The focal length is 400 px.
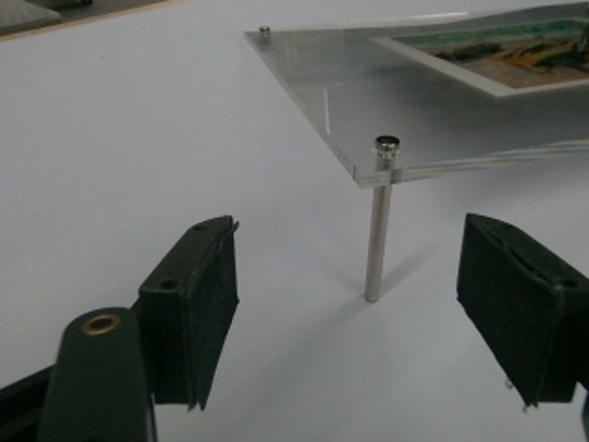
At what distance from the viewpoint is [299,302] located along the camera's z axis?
0.162 m

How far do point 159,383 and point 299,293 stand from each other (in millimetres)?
96

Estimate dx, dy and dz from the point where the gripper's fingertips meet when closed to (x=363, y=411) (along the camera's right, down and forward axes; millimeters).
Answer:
(10, 57, 22)

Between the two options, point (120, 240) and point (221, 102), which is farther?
point (221, 102)

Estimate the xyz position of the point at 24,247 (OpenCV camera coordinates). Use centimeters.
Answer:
(-12.0, 1.2, 18.0)

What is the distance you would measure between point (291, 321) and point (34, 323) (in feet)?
0.326

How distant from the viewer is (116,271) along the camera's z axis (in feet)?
0.565

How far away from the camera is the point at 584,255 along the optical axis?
0.584ft

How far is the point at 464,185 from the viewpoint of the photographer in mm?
208

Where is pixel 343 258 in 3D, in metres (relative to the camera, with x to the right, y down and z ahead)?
(0.022, 0.017, 0.177)

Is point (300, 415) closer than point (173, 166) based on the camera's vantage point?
Yes

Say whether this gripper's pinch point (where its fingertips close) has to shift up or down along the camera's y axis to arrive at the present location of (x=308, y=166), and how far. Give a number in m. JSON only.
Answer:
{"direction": "up", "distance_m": 0.037}

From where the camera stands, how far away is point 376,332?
154mm

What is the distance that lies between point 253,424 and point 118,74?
0.246m

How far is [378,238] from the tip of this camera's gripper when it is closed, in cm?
3.6

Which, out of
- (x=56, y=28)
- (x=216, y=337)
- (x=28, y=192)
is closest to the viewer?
(x=216, y=337)

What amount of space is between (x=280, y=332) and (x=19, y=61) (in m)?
0.280

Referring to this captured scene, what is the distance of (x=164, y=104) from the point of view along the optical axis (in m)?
0.254

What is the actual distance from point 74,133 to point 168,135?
54 millimetres

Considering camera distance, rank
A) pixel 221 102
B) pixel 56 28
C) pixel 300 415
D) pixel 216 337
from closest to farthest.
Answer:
pixel 216 337 < pixel 300 415 < pixel 221 102 < pixel 56 28

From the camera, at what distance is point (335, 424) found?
132 millimetres

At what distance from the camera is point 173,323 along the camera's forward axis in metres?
0.071

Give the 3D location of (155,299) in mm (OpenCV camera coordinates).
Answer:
(-24, 14, 71)

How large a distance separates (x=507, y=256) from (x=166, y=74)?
261 millimetres

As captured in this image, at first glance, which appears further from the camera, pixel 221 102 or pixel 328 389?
pixel 221 102

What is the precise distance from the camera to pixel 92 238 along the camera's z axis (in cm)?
18.3

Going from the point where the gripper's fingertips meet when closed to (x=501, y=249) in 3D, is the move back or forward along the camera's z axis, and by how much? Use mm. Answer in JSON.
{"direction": "back", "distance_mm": 31}
